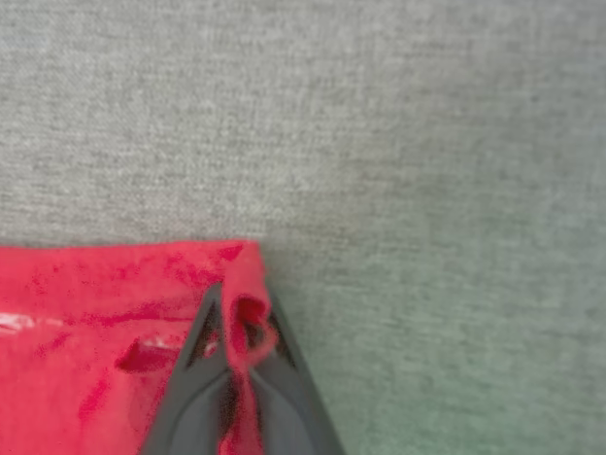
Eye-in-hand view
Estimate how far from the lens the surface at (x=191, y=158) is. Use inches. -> approximately 3.8 in
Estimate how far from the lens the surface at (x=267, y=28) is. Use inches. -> approximately 3.9 in
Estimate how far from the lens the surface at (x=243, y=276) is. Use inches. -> approximately 3.5 in
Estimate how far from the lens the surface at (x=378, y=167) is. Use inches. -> approximately 3.8 in
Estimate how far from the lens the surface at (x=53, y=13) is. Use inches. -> approximately 4.0 in
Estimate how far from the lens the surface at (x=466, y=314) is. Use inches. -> approximately 3.7 in
